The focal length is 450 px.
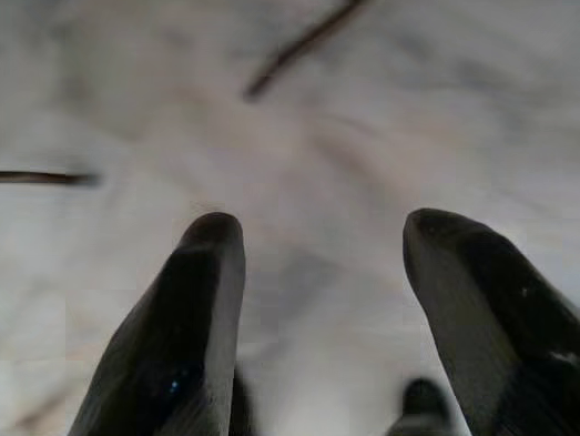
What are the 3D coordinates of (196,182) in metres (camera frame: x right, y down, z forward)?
(-0.163, -0.062, 0.781)

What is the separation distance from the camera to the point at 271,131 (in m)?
0.774

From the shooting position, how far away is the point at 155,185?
79.5cm

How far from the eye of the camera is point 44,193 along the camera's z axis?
84.6 centimetres

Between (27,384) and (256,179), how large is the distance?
54.6 cm

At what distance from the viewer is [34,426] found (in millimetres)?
787

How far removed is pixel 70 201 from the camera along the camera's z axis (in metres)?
0.829

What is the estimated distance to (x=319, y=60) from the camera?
0.776 meters

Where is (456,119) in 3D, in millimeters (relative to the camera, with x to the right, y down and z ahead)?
(285, -170, 774)

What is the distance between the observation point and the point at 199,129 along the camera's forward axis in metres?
0.793

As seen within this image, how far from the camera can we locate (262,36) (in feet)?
2.591

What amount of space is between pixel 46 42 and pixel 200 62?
37.0 cm

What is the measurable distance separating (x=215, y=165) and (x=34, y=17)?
1.834 feet

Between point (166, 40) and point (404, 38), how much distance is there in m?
0.437

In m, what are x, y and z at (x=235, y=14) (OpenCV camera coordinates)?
(-0.099, -0.370, 0.804)

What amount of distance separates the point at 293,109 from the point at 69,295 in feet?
1.692

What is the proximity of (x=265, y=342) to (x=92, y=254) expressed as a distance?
1.165 ft

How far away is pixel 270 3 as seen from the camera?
793 millimetres
